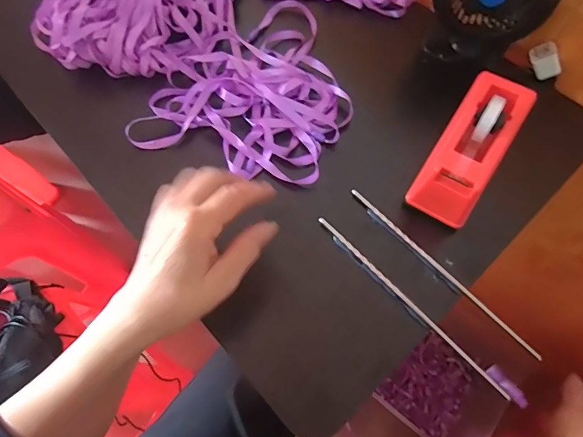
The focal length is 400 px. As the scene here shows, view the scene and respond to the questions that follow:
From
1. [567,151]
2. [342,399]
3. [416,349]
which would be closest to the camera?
[342,399]

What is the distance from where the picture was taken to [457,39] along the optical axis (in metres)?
0.505

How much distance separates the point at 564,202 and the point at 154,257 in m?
0.636

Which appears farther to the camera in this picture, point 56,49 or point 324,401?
point 56,49

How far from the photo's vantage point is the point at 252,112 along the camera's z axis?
46.4 centimetres

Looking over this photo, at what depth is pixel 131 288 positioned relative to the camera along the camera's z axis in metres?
0.287

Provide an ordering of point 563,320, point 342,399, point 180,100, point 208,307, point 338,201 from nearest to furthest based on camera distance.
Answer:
point 208,307 < point 342,399 < point 338,201 < point 180,100 < point 563,320

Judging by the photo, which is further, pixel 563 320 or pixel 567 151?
pixel 563 320

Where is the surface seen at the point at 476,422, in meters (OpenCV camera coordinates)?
(0.423, 0.471, 0.920)

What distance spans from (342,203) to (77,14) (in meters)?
0.378

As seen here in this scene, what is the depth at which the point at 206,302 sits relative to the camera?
28.0 cm

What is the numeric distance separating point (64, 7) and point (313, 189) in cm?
36.2

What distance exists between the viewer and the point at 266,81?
46.7 centimetres

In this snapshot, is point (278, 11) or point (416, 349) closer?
point (278, 11)

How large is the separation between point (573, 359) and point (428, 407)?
1.155ft

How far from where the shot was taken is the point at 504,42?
0.484 meters

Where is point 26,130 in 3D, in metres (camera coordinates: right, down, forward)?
(-0.700, -0.231, 1.026)

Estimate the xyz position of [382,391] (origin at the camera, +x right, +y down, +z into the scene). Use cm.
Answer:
(23.1, 44.2, 101.2)

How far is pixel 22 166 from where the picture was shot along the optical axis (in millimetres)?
1134

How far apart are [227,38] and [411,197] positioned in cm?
31.8

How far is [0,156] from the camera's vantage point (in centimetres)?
105.3

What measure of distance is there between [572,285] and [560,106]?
1.222 feet

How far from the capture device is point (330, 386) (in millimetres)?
337
